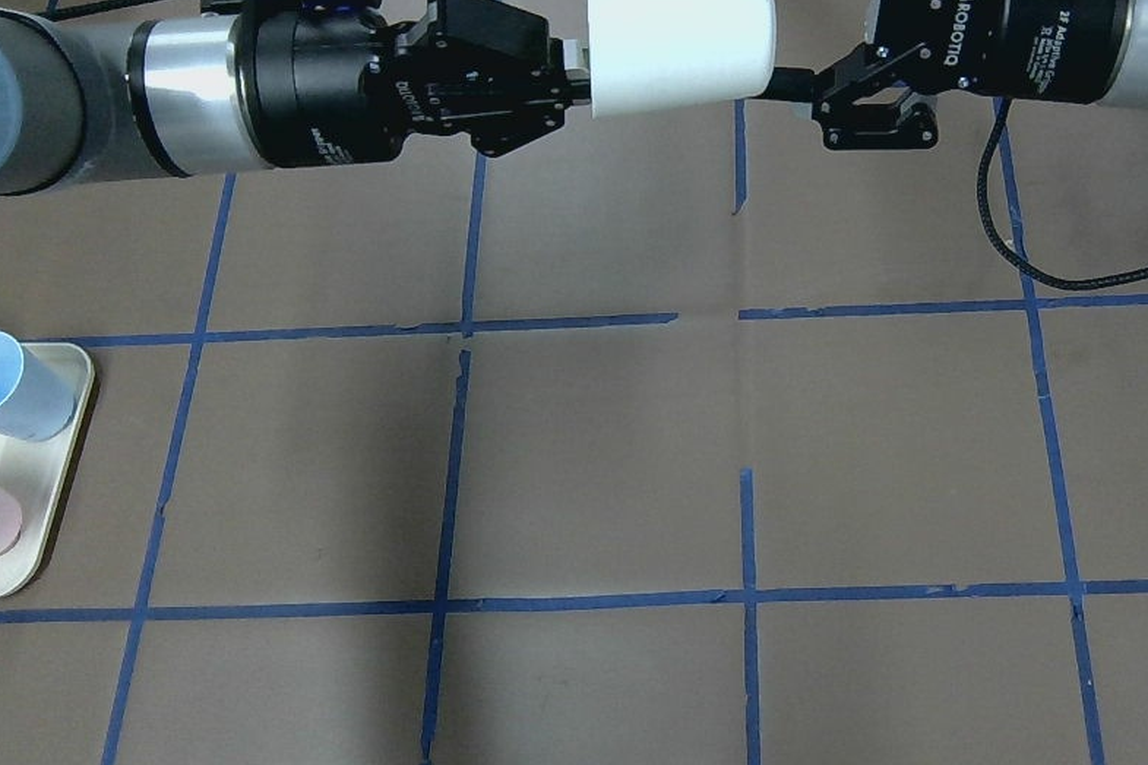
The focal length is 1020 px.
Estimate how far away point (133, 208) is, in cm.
96.7
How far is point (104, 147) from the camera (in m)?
0.467
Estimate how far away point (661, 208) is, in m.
0.936
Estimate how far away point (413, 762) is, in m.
0.747
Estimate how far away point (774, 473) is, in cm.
82.7
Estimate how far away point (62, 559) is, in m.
0.832
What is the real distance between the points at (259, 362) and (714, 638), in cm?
46.4
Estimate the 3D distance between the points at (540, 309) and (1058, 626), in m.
0.496
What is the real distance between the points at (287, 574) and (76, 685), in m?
0.174
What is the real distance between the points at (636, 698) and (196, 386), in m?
0.468
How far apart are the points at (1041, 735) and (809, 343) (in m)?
0.348
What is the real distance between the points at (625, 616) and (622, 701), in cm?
6.1
